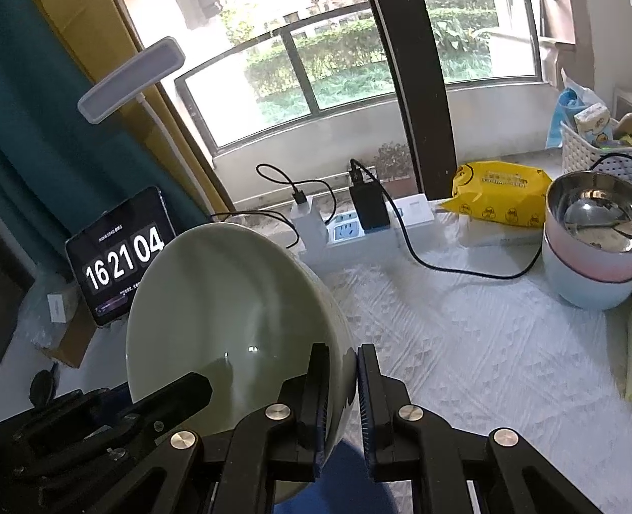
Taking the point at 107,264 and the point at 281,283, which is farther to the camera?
the point at 107,264

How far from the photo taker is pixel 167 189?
1.466ft

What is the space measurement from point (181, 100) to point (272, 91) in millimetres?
631

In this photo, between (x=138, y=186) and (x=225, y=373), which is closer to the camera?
(x=225, y=373)

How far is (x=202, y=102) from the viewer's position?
1.828 m

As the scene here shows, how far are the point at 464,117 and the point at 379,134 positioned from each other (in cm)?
53.2

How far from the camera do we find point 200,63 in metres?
1.629

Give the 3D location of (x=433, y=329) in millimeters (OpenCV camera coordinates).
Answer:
(117, 73, 291)

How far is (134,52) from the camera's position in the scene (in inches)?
11.76

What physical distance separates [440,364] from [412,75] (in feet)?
1.330

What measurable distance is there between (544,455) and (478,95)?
73.97 inches

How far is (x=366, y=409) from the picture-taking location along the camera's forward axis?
3.17 inches

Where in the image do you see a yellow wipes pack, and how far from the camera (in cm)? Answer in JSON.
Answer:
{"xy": [497, 193], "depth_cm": 30.9}

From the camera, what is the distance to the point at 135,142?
1.246ft

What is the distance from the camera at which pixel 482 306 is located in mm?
284

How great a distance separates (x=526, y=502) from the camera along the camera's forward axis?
0.125ft

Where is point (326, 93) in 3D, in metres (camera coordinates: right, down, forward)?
(0.049, -1.010, 1.737)
